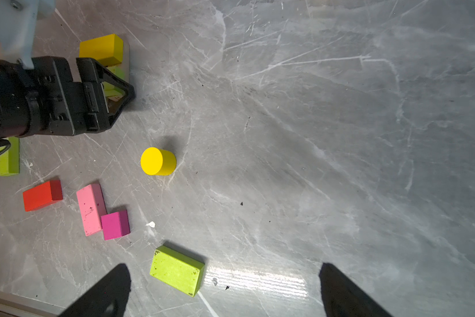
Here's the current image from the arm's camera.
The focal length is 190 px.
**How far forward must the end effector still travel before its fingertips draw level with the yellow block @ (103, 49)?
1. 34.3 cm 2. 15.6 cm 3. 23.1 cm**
3. 23.1 cm

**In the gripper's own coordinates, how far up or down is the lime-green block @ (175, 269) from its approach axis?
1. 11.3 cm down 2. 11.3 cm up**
1. 11.3 cm down

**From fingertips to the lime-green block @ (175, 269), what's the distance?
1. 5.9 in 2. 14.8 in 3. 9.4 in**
1. 5.9 in

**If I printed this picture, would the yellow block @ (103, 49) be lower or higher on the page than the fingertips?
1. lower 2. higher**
2. higher

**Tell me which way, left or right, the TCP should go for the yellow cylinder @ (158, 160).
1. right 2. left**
2. left

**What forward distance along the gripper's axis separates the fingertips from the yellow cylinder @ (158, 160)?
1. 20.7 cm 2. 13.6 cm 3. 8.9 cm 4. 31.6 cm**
2. 13.6 cm

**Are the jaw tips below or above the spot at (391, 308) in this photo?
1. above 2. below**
1. above

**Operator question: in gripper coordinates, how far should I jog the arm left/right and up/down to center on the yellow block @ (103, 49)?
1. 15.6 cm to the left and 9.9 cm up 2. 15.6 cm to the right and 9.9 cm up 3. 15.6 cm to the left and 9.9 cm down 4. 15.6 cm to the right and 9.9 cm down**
1. 15.6 cm to the left and 9.9 cm up

